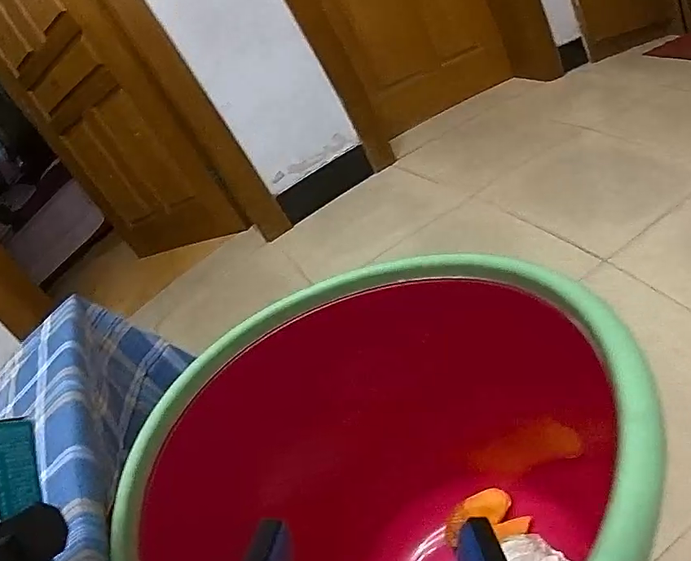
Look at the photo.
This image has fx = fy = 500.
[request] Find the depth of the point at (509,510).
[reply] Approximately 35.8 centimetres
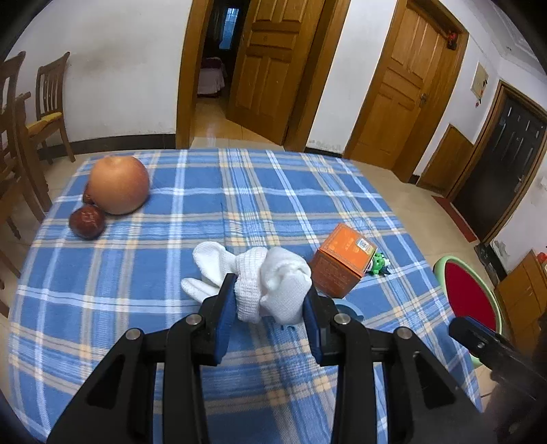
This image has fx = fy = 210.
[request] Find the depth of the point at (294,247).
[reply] Approximately 22.6 centimetres
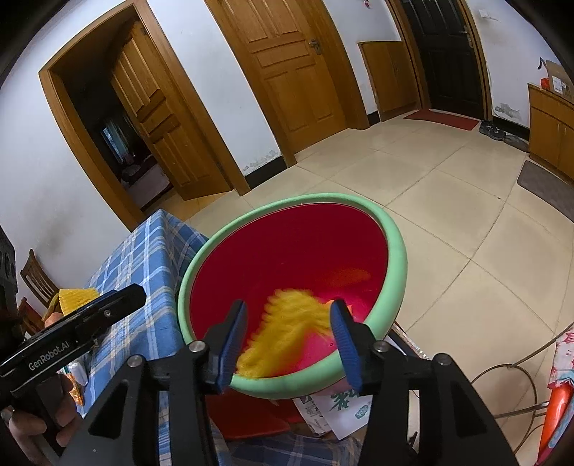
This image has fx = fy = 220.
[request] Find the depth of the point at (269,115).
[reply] Approximately 144.6 centimetres
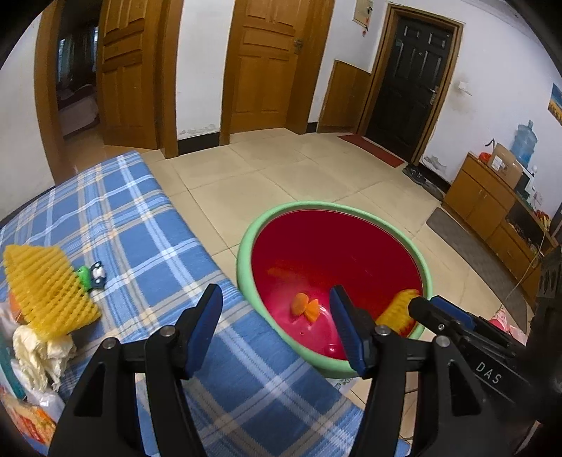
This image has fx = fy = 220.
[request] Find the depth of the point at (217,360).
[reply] Approximately 13.4 centimetres
